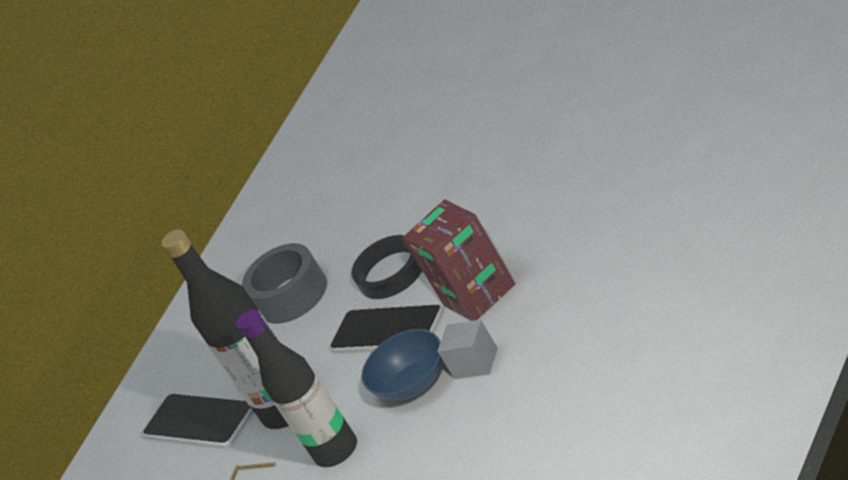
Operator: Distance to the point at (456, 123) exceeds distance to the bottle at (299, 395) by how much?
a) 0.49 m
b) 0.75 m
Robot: a
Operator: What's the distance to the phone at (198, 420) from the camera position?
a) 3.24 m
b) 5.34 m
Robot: a
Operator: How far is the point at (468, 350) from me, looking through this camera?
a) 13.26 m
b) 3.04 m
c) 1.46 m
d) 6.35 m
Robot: b
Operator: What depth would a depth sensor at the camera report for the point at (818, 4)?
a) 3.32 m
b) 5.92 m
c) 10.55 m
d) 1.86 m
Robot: a
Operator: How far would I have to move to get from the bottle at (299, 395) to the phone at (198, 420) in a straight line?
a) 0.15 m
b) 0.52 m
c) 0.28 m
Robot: c
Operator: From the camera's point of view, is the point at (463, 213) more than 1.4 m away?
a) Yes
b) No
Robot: a
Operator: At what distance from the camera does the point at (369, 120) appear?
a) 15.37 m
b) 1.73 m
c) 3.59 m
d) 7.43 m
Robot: c
